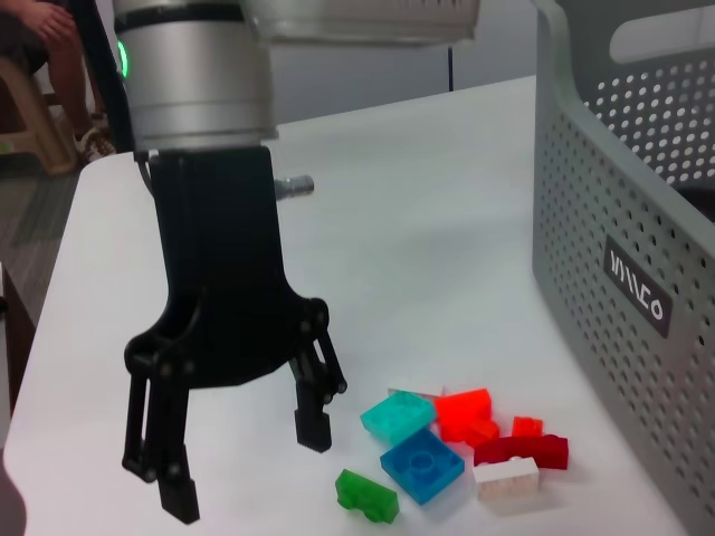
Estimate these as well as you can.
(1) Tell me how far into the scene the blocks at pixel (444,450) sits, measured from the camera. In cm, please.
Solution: 36.1 cm
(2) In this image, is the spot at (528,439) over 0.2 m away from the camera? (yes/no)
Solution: Yes
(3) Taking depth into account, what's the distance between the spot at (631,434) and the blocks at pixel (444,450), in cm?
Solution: 9.5 cm
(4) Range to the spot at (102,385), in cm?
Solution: 44.4 cm
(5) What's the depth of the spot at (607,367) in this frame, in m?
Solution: 0.355 m
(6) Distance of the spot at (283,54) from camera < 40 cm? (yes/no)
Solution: No
